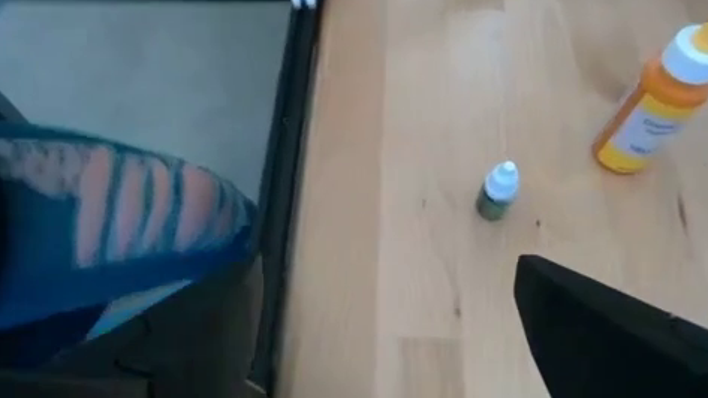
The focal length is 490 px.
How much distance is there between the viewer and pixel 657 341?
6.7cm

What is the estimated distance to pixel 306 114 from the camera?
350 mm

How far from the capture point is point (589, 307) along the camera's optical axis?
0.08 meters

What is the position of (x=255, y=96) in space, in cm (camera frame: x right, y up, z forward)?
(-28.3, 29.3, 138.5)

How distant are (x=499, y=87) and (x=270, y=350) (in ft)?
0.78

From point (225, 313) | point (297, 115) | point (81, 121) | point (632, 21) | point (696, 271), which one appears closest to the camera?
point (225, 313)

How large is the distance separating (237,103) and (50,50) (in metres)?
0.68

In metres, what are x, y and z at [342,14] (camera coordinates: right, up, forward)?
(-0.010, 0.150, 0.393)

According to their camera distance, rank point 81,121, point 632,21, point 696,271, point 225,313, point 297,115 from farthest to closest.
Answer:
point 81,121 > point 632,21 > point 297,115 > point 696,271 > point 225,313

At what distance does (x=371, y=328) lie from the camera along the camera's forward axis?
27.1cm

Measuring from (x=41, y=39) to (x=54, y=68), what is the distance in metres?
0.15

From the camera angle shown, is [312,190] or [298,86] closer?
[312,190]

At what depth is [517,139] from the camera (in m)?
0.33

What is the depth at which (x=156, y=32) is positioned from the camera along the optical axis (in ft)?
5.03

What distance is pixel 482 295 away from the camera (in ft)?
0.91

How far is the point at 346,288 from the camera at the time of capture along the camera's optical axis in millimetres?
283

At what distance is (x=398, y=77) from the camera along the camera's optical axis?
0.36m

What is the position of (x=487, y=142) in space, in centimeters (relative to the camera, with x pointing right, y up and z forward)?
(8.9, 3.8, 32.7)

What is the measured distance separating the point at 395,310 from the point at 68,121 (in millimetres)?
1414

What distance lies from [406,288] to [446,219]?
0.05 meters

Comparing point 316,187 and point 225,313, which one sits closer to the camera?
point 225,313

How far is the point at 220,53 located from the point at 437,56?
49.20 inches

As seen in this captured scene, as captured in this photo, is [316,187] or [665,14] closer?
[316,187]
